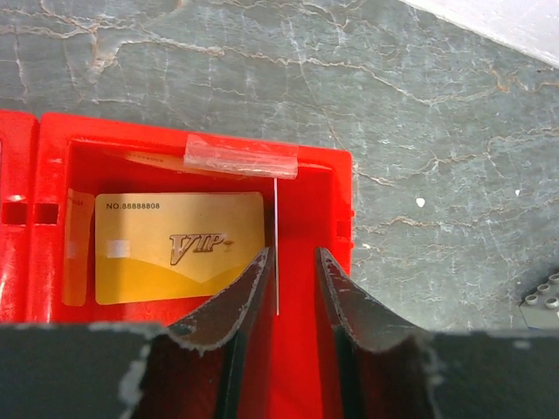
- In this picture, how far from the camera is the surface at (x=2, y=92)? Give it in centimetres. Tell me briefly.
- Close to 19.9 centimetres.
- In this picture, how far from the camera is the surface at (x=443, y=82)? Give it in centimetres. Tell me briefly.
- Close to 28.5 centimetres.
- In this picture, how far from the camera is the surface at (x=405, y=368)? Give it in centimetres. Tell me briefly.
- Close to 3.6 centimetres.
- In this picture, how far from the camera is the surface at (x=357, y=189)? Give it in centimetres. Tell me briefly.
- Close to 25.5 centimetres.
- In this picture, how far from the camera is the surface at (x=186, y=150)? Give it in centimetres. Tell me briefly.
- Close to 14.3 centimetres.
- In this picture, how far from the camera is the surface at (x=242, y=380)? Give it in centimetres. Tell me briefly.
- Close to 6.2 centimetres.
- Say how far the surface at (x=251, y=388) is from the surface at (x=2, y=92). Give it in centimetres. Tell me briefly.
- Best guess: 20.7 centimetres.
